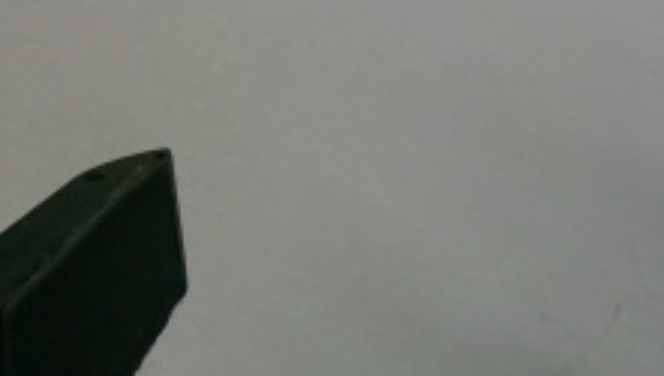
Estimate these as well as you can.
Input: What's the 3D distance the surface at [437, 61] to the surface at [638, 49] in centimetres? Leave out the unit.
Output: 6.6
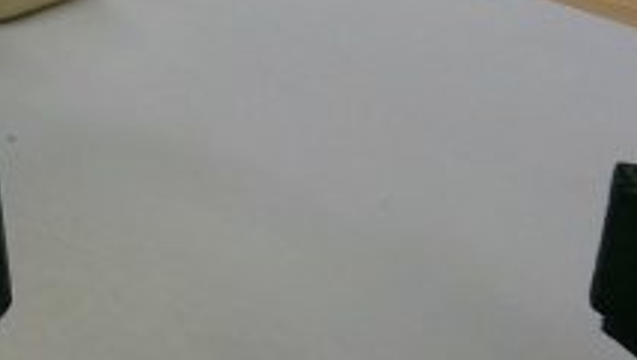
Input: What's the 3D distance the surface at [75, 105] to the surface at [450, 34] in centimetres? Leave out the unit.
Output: 20.6
